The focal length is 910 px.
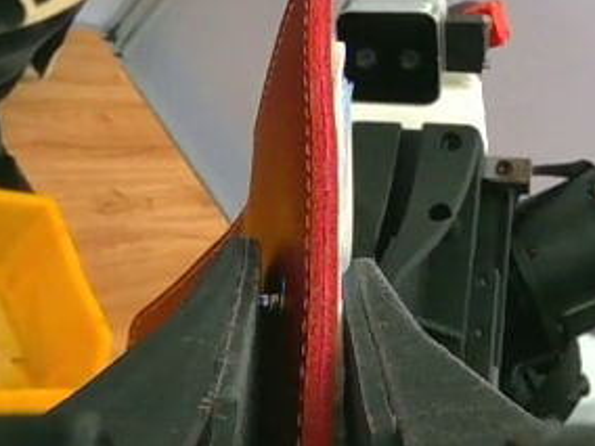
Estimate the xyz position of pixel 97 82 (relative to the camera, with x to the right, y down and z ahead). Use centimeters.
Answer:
(-23.3, -16.4, 104.8)

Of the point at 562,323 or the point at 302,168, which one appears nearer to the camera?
the point at 302,168

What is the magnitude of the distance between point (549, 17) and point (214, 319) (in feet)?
2.808

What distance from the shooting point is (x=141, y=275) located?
0.870 meters

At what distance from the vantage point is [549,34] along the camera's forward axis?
0.897m

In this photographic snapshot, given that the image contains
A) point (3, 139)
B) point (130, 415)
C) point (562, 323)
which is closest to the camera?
point (130, 415)

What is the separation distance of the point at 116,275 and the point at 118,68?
35.6cm

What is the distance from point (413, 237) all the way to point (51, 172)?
65.0cm

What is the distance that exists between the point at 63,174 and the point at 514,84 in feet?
1.520

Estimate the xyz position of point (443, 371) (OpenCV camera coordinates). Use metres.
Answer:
(0.015, 0.015, 0.096)

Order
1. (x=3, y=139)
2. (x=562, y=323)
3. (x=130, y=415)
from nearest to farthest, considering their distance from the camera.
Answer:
(x=130, y=415)
(x=562, y=323)
(x=3, y=139)

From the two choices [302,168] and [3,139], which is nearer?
[302,168]

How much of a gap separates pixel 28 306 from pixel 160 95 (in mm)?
522

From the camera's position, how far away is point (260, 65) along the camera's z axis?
3.594 feet

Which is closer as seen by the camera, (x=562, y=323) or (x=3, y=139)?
(x=562, y=323)

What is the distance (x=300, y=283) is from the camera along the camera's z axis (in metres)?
0.118

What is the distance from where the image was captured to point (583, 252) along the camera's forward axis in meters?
0.391

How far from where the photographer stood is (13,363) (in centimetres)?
68.8

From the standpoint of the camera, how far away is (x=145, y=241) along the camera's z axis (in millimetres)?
908

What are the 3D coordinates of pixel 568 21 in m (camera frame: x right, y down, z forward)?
(0.270, -0.201, 0.885)

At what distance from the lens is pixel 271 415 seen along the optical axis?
11.6 cm

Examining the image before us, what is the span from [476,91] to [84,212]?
0.591 metres

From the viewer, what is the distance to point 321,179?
0.397 ft
